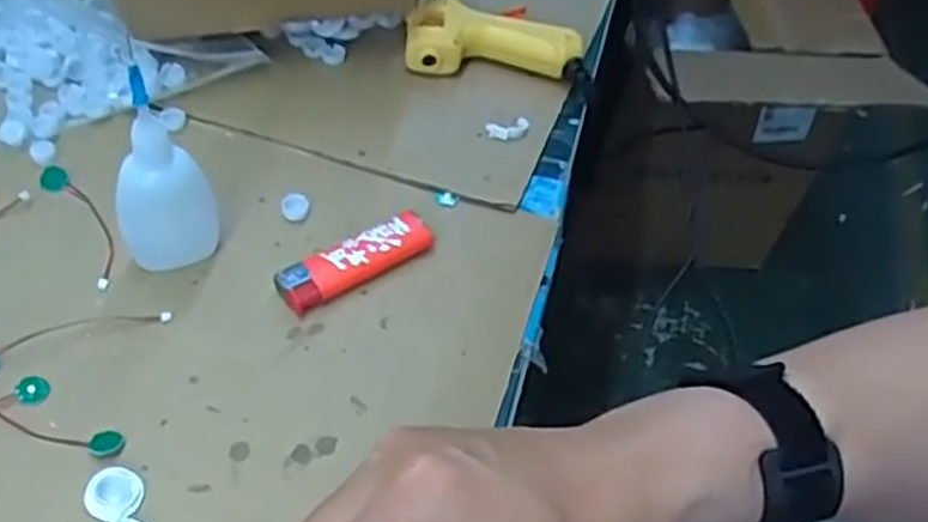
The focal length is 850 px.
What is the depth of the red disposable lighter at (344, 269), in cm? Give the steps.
Edges: (281, 297), (426, 224)
Physical span ≈ 8.0 cm
Apparent span = sqrt((426 - 281)^2 + (297 - 224)^2) = 162 px
Depth = focal length * physical span / apparent span = 850 * 8.0 / 162 = 42.0 cm
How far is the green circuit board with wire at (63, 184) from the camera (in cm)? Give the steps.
Edges: (45, 166), (110, 281)
Physical span ≈ 6.7 cm
Apparent span = sqrt((110 - 45)^2 + (281 - 166)^2) = 132 px
Depth = focal length * physical span / apparent span = 850 * 6.7 / 132 = 43.1 cm
